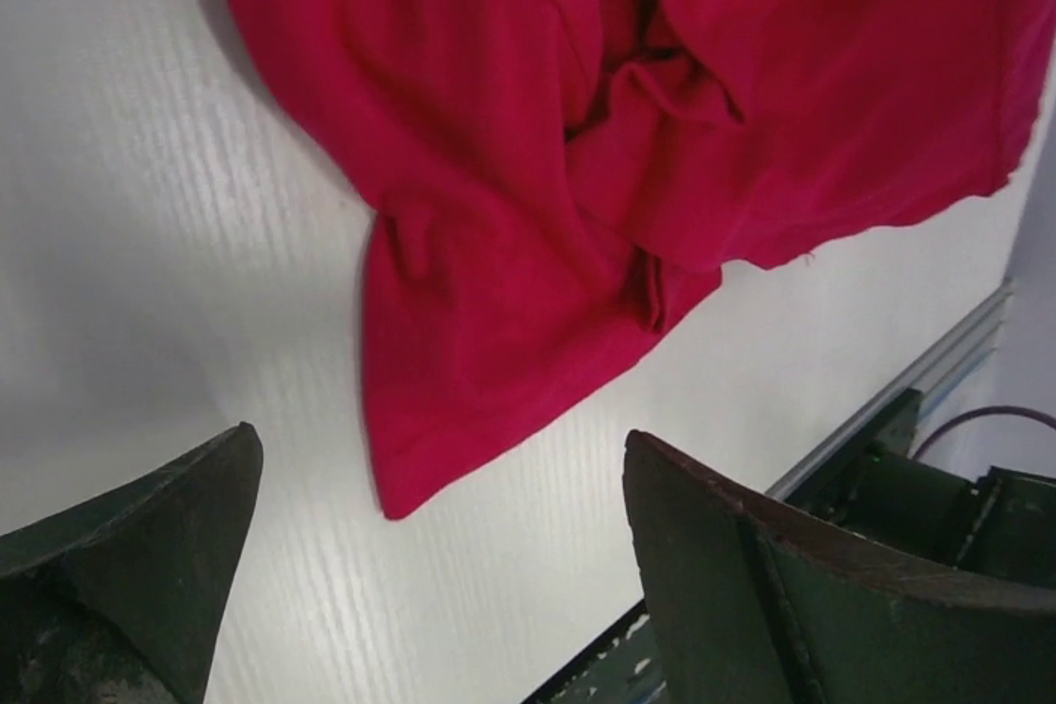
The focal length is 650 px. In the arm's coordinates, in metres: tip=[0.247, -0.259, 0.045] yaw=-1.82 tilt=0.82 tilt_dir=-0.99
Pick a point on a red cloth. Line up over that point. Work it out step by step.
Red cloth: pixel (588, 146)
Going straight down, the gripper lands at: (356, 394)
Offset right in the picture ~ 0.065 m
Offset up in the picture ~ 0.066 m
Picture right, in the arm's axes = (cos(yaw), sin(yaw)) = (cos(-1.82), sin(-1.82)) = (-0.247, -0.969)
Picture up, in the arm's axes = (-sin(yaw), cos(yaw)) = (0.969, -0.247)
Move = offset right * picture right + offset up * picture up = 0.065 * (-0.247, -0.969) + 0.066 * (0.969, -0.247) = (0.048, -0.079) m
New position = tip + move = (0.247, -0.259) + (0.048, -0.079) = (0.295, -0.338) m
Length of the move = sqrt(0.048**2 + (-0.079)**2) = 0.092 m
Lined up before the move (within 0.02 m)? 0.092 >= 0.02, so no
